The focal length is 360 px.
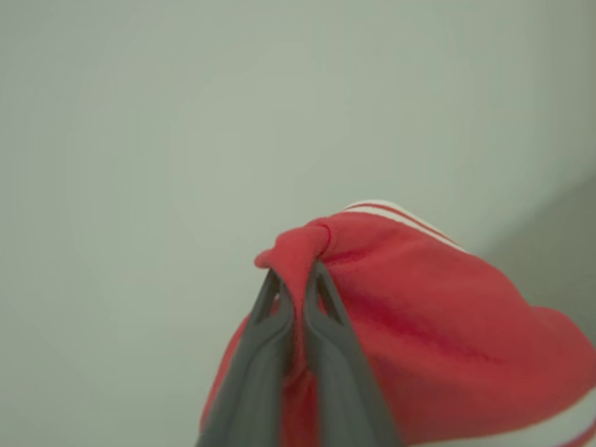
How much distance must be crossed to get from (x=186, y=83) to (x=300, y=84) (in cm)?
16.9

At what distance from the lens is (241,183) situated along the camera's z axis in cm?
50.3

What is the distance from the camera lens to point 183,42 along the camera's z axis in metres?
0.437

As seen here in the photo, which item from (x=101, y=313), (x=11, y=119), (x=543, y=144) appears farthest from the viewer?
(x=543, y=144)

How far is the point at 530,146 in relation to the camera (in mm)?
857

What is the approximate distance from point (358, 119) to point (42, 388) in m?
0.577

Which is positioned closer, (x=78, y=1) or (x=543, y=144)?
(x=78, y=1)

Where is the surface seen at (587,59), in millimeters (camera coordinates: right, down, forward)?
(806, -457, 931)

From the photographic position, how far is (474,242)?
80.0cm

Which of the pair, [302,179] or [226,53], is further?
[302,179]

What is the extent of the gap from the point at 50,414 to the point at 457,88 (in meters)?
0.843

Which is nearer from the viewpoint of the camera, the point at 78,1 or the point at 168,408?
the point at 78,1

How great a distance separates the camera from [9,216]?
0.376 meters

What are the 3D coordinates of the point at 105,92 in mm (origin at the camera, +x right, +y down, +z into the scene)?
(-221, -151, 403)

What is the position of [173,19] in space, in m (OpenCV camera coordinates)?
(-0.152, -0.249, 0.426)

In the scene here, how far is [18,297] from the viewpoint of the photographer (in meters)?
0.391

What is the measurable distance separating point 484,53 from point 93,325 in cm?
85.0

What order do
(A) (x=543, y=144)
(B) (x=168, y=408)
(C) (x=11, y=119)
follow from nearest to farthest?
(C) (x=11, y=119) < (B) (x=168, y=408) < (A) (x=543, y=144)

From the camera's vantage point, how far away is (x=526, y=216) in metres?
0.898

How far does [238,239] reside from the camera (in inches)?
20.26

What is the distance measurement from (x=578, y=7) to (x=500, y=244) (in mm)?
642

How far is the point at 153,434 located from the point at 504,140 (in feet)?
2.926

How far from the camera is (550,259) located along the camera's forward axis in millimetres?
584
